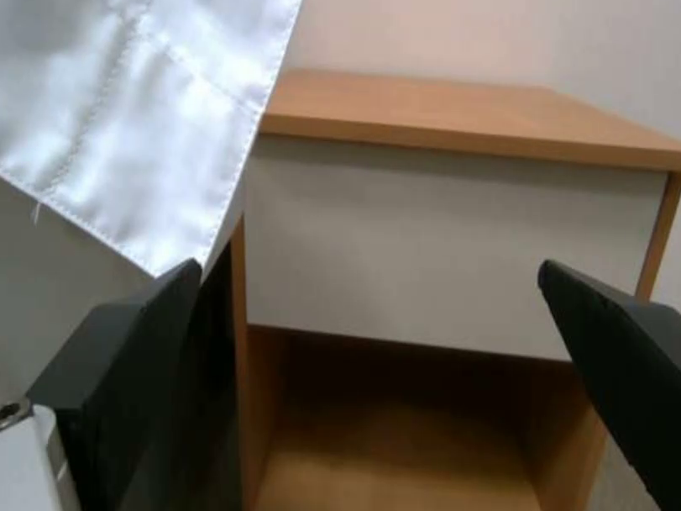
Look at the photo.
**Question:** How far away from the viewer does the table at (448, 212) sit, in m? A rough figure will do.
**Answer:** 0.36m, roughly.

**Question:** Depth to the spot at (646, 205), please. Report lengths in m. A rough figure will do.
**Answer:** 0.35m, roughly.

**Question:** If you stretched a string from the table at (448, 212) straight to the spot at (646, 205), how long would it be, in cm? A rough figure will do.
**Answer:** roughly 16cm

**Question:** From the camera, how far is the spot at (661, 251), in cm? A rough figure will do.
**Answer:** It's 36cm away.

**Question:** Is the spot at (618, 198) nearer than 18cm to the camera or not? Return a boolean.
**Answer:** false

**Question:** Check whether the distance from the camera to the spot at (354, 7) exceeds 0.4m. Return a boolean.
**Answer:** true

